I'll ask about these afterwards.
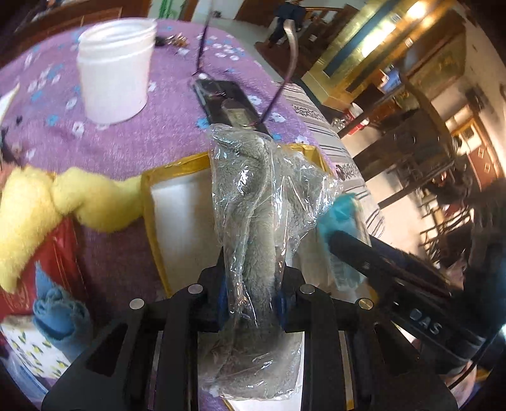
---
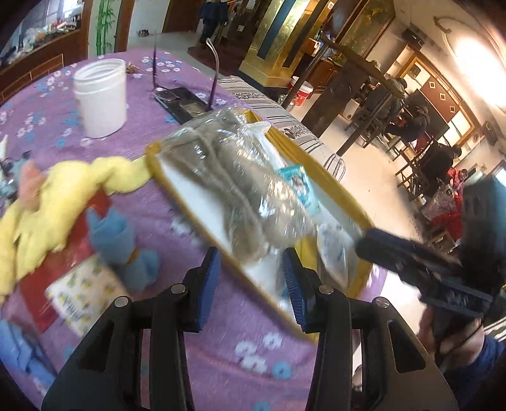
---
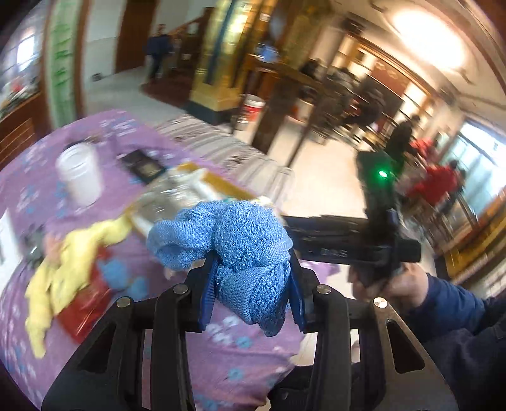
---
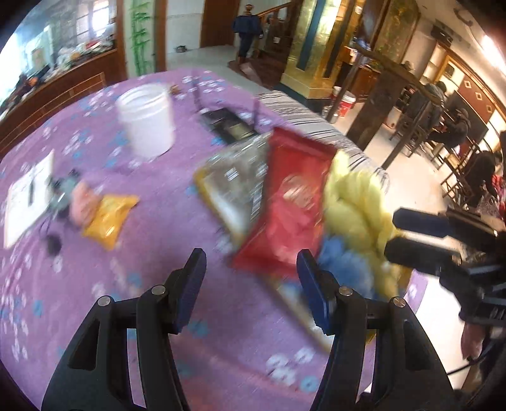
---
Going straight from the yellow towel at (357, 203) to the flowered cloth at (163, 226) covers 23.5 centimetres.
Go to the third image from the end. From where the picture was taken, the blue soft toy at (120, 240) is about 12.8 centimetres away.
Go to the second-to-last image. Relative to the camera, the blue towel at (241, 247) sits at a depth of 9.7 centimetres.
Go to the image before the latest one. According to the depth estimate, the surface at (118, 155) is 39.1 centimetres from the camera.
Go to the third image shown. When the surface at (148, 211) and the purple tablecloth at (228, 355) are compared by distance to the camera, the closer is the purple tablecloth at (228, 355).
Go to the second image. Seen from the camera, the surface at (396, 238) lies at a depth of 16.4 centimetres.
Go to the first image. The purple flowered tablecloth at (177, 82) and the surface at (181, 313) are 29.2 centimetres apart.
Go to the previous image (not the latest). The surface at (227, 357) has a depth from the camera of 21.4 centimetres.
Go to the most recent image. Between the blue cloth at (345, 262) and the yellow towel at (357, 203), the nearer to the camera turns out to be the blue cloth.
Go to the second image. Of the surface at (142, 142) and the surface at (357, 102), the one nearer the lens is the surface at (142, 142).
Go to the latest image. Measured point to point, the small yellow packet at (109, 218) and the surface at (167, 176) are 10.8 centimetres apart.
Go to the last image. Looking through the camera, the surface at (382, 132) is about 225.6 centimetres away.
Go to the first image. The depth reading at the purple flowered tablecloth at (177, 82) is 23.1 centimetres.
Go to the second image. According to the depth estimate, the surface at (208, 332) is 15.6 centimetres from the camera.
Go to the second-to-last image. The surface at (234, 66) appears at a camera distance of 168.6 centimetres.
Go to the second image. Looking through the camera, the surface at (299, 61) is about 174.7 centimetres away.
